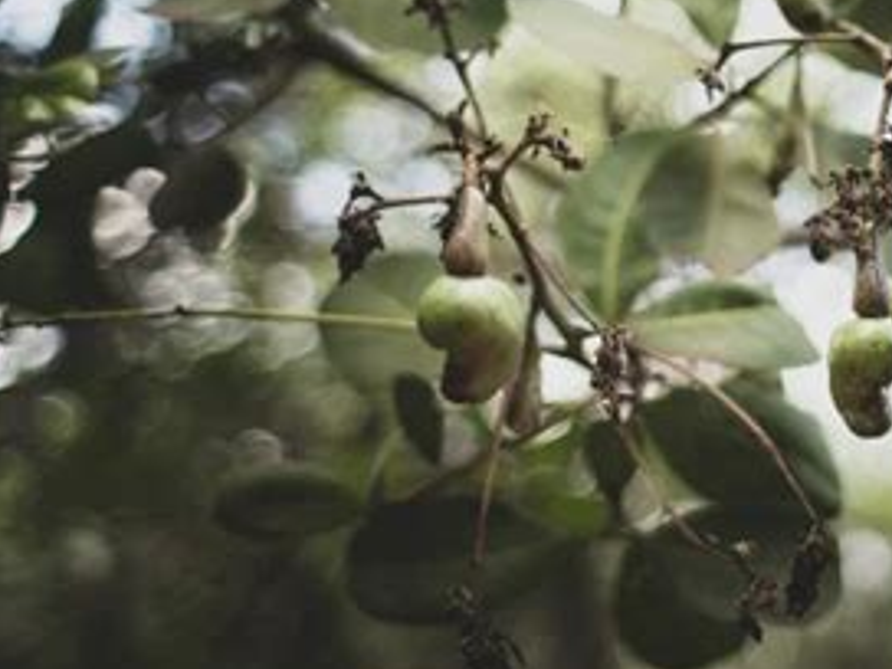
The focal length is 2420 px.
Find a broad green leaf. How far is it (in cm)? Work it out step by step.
Pixel: (441, 559)
Edges: (349, 568), (568, 542)
Apparent size = √((568 - 349)² + (568 - 542)²) = 221 px
Real size ≈ 7.6 cm
Distance from the camera = focal length · real size / apparent size = 2420 · 7.6 / 221 = 83.2 cm
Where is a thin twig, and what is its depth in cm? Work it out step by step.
Pixel: (746, 424)
Edges: (634, 345), (818, 513)
Apparent size = √((818 - 634)² + (513 - 345)²) = 249 px
Real size ≈ 7.8 cm
Distance from the camera = focal length · real size / apparent size = 2420 · 7.8 / 249 = 75.8 cm
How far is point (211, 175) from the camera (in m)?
0.924
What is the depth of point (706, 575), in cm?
81.8
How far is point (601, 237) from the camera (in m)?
0.840
